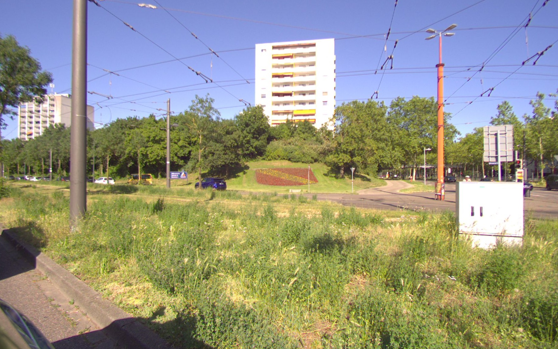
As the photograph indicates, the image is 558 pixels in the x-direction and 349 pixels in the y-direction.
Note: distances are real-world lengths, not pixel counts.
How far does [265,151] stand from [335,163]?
12.0 metres

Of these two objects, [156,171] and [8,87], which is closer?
[8,87]

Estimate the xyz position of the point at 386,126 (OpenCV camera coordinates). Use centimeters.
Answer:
(2464, -1074, 7227)

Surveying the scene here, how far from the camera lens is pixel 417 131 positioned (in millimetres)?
70430

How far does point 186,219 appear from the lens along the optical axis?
798cm

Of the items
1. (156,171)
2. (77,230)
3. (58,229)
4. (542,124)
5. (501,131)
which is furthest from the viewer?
(156,171)

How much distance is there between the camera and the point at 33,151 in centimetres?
5600

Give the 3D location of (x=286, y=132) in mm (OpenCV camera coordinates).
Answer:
(1526, -7968, 60253)

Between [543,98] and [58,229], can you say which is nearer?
[58,229]

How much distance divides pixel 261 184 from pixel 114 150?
1886 cm

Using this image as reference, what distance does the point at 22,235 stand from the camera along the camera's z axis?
6.83m

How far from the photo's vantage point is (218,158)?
141 ft

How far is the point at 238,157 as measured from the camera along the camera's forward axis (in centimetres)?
4736

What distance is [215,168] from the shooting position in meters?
43.5

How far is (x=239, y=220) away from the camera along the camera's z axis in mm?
10135

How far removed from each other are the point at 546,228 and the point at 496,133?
25292 mm

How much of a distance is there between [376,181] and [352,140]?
14.7 m

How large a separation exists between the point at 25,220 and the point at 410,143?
7064cm

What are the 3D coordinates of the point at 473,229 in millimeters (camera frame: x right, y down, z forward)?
(4058, 1113, 6616)

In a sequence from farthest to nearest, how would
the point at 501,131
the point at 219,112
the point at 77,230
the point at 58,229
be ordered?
the point at 501,131
the point at 219,112
the point at 58,229
the point at 77,230

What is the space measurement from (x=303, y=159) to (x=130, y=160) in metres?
34.0

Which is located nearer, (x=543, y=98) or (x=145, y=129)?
(x=543, y=98)

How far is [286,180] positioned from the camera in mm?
45482
